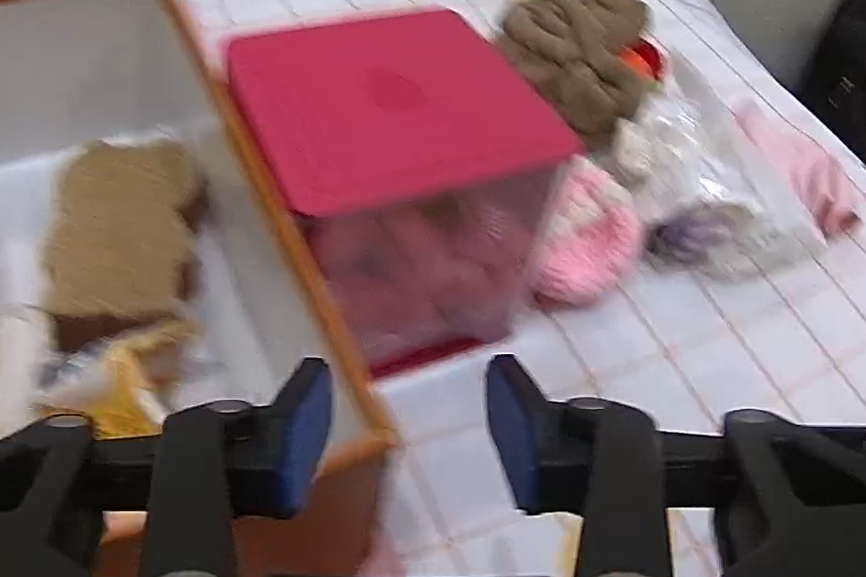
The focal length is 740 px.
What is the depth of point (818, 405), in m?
0.342
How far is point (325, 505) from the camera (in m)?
0.192
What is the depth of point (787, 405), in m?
0.341
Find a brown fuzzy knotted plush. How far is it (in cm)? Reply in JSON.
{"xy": [563, 43], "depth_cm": 47.0}
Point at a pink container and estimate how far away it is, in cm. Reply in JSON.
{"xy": [414, 159], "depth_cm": 26.7}
